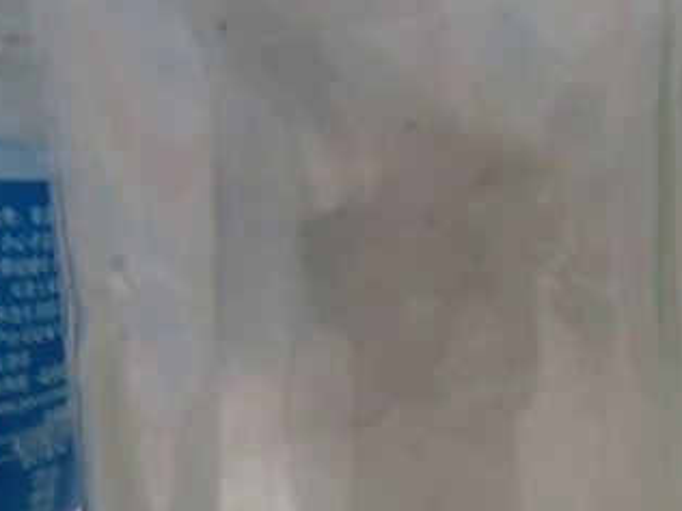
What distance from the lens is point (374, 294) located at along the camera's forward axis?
0.414ft

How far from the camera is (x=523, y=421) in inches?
4.91

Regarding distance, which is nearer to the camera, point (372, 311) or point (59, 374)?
point (59, 374)

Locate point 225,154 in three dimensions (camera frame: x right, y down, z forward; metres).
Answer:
(-0.017, -0.015, 0.127)

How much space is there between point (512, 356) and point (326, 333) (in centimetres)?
2.8

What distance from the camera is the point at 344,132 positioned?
0.407ft

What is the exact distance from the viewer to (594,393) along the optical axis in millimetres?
123

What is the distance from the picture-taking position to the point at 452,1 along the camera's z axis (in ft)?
0.391

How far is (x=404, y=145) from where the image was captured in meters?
0.123

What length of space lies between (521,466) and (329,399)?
3.1 cm

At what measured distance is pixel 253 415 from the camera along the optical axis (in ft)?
0.425

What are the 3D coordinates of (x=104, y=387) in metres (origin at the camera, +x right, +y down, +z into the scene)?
(-0.036, 0.020, 0.131)

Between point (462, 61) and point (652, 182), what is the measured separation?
0.104 ft

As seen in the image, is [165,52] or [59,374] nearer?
[59,374]

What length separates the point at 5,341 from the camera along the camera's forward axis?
0.310ft
